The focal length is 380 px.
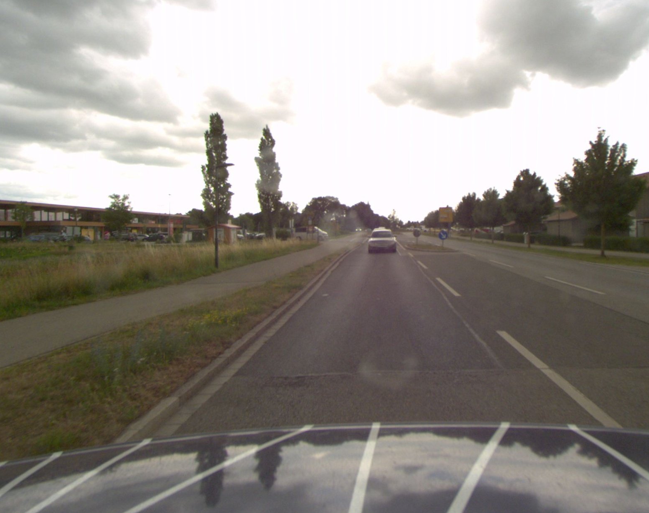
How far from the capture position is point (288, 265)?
704 inches

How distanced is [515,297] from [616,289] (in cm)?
322

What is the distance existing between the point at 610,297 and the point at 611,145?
1695 centimetres

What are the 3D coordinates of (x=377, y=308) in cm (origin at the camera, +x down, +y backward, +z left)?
(108, -806, -116)

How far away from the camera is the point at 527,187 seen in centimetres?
3106

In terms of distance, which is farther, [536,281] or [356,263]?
[356,263]

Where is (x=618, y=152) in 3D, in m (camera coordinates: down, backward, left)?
(-5.81, -18.96, -16.49)

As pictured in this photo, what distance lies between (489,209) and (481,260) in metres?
27.7

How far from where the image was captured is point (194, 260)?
14441 mm

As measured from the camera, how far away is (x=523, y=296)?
839 centimetres

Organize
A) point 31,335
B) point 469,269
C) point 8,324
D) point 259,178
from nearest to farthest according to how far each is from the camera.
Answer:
1. point 31,335
2. point 8,324
3. point 469,269
4. point 259,178

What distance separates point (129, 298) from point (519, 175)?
31829 mm

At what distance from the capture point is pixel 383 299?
9.00m

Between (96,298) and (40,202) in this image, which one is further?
(40,202)

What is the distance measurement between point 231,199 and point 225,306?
48401 mm

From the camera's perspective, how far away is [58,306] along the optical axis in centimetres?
926

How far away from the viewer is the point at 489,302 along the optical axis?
8.00 metres

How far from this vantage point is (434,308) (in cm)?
778

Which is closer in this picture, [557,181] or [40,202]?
[557,181]

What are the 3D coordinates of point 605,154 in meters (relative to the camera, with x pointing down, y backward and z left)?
(-5.70, -19.20, -15.82)

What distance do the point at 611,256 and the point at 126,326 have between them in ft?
90.7

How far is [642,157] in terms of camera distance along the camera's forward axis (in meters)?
18.4

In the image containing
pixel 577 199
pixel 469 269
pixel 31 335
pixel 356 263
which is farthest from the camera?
pixel 577 199
